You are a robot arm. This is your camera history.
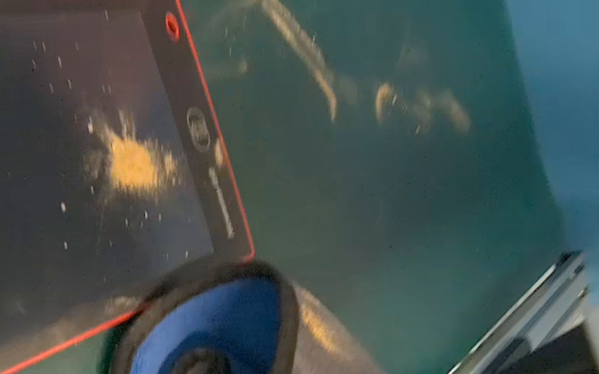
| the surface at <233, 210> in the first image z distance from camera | 11.1 in |
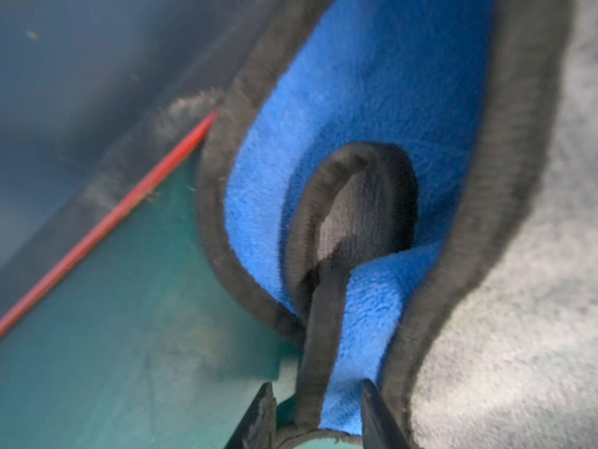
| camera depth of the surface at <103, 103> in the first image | 9.1 in |
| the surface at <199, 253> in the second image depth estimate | 3.5 in |
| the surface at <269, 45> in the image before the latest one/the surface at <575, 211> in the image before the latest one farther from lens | The surface at <575, 211> in the image before the latest one |
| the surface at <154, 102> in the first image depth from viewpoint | 10.0 in |
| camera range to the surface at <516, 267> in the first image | 21.8 in |
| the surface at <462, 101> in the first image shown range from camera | 20.6 in |
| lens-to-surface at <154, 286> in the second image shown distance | 3.6 in |
